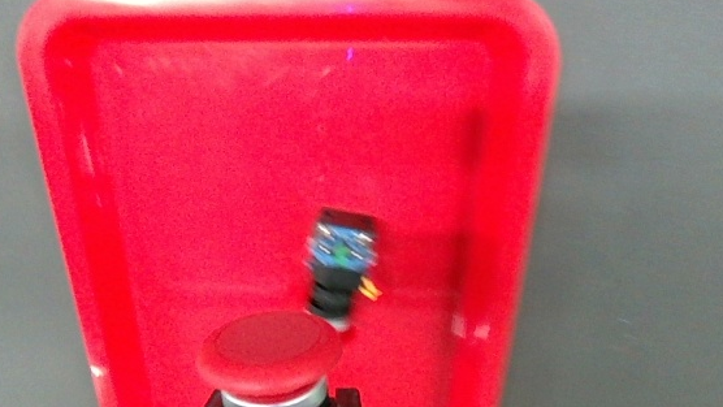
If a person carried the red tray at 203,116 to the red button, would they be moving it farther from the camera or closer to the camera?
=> closer
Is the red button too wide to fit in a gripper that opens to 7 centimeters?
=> no
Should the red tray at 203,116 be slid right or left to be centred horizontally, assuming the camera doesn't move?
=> right
